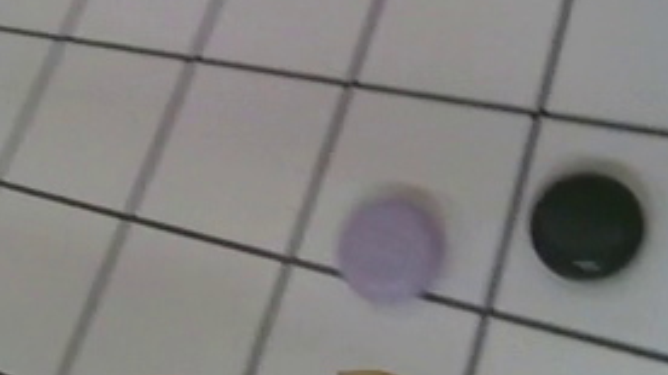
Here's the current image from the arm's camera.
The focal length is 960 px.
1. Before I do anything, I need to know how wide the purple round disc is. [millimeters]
47
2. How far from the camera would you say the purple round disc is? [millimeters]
443
